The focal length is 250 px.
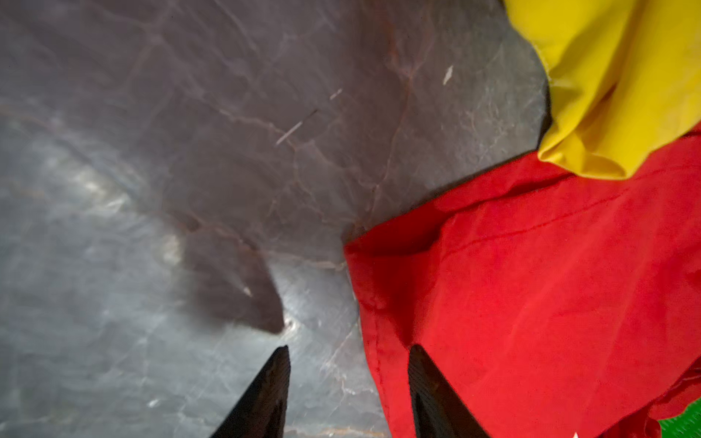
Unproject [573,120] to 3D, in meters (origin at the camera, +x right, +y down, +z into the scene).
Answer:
(0.084, -0.035, 0.094)

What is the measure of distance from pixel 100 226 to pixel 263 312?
5.5 centimetres

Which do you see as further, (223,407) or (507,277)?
(507,277)

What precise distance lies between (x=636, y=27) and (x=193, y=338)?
16.1 cm

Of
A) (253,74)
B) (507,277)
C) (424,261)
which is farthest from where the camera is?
(507,277)

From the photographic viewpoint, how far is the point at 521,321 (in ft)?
0.497

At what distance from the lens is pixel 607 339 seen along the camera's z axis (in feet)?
0.652

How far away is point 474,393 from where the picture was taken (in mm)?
161

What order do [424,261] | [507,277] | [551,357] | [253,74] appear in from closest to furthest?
1. [253,74]
2. [424,261]
3. [507,277]
4. [551,357]

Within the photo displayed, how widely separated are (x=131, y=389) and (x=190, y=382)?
0.018 m

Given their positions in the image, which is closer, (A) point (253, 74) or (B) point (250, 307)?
(A) point (253, 74)

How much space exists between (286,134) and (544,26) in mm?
85

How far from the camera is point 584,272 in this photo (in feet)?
0.521

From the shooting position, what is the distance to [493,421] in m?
0.185

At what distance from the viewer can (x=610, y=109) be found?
80 millimetres

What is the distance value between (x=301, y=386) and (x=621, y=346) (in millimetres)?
270

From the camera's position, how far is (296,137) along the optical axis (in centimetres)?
7.7

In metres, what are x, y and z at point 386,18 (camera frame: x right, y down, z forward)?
(0.011, -0.055, 0.073)

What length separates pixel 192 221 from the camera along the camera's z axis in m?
0.075

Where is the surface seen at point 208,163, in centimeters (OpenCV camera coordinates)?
(-4.1, -1.5, 7.1)

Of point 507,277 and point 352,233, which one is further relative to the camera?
point 507,277

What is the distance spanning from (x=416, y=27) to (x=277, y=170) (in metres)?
0.060

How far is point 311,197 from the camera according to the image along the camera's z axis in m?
0.086
